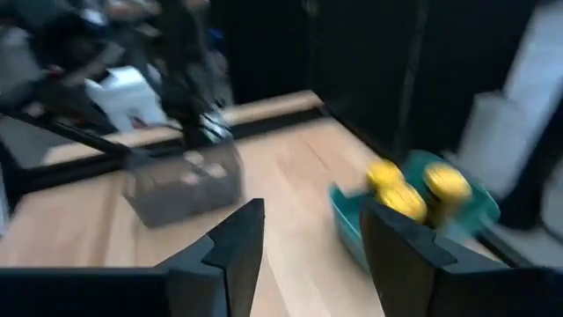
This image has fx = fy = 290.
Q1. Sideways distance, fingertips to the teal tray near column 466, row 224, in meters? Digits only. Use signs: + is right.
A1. +0.22

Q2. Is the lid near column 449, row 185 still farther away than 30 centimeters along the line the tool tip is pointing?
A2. no

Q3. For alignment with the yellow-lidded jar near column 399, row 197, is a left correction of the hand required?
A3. no

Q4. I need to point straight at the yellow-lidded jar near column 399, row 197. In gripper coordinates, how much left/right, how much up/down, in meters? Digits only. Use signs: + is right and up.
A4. (+0.14, -0.11)

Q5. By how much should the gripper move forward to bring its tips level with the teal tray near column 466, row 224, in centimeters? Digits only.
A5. 21

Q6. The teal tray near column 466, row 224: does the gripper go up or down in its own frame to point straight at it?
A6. down

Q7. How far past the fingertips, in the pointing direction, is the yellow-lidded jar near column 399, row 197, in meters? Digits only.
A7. 0.22

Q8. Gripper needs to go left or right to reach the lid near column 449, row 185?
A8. right

